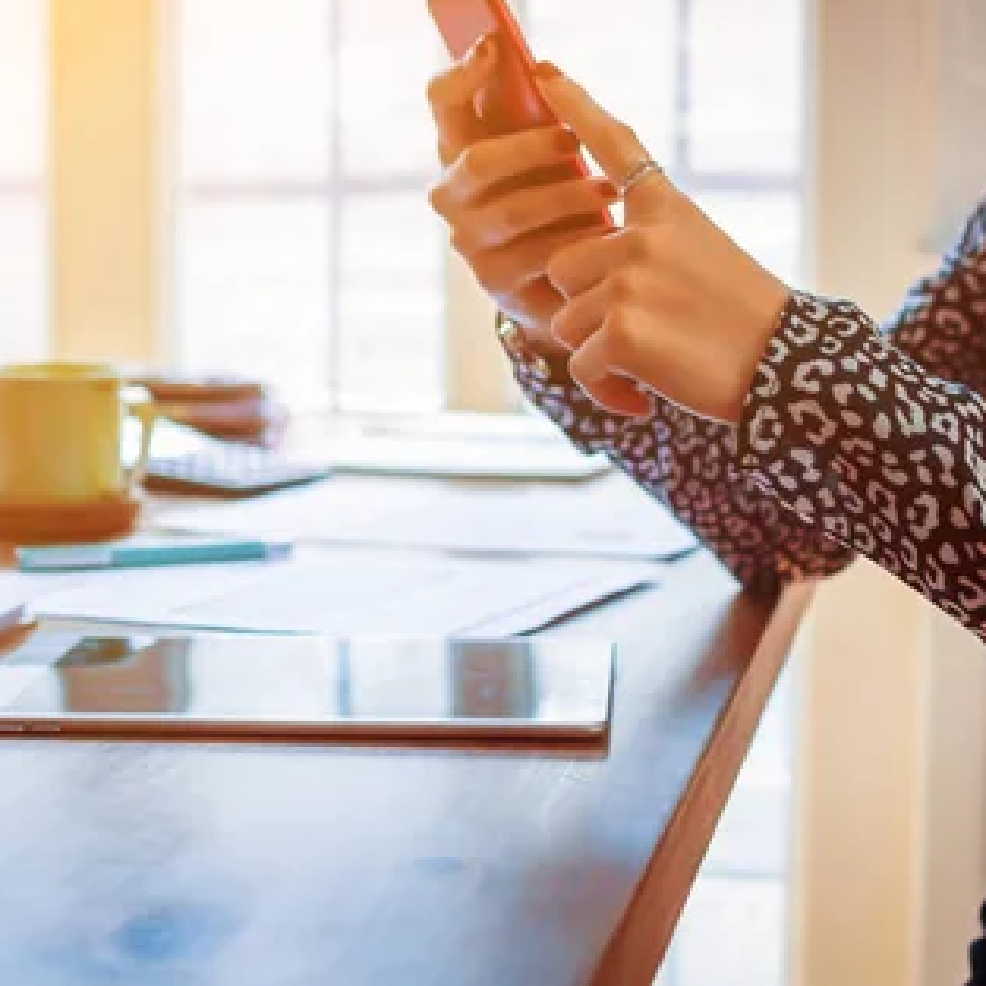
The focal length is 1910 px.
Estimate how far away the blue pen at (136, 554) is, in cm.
119.2
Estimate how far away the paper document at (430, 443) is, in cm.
187.4
